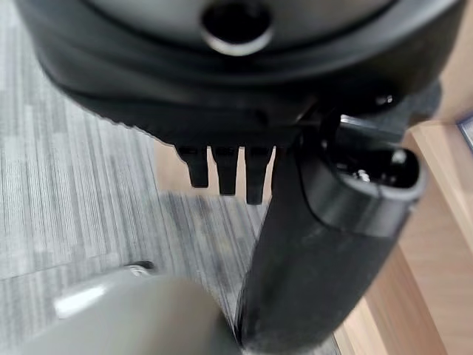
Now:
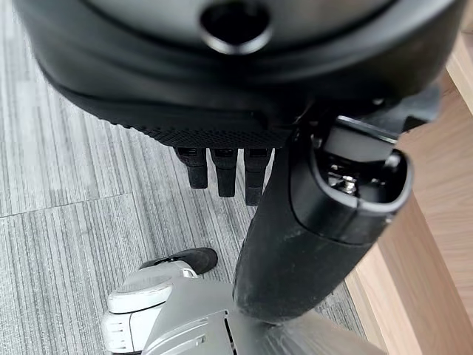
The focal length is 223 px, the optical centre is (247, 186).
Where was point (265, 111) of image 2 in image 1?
on the gripper
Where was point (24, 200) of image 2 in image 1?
[6, 264]
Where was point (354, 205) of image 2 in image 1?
moved
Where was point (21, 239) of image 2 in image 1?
[2, 308]
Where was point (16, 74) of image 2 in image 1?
[3, 129]
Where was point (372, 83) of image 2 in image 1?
on the gripper
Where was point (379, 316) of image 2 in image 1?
out of view
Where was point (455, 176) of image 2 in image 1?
[437, 233]
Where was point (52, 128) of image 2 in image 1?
[38, 186]
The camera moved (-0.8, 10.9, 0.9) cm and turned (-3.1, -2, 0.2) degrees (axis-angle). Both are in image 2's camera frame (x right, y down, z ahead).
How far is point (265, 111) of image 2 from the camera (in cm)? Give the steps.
In image 1: it moves with the camera, so can't triangulate
Depth ≈ 5.4 cm
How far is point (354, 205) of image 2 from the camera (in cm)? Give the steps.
In image 1: it moved, so can't triangulate
Depth ≈ 5.3 cm
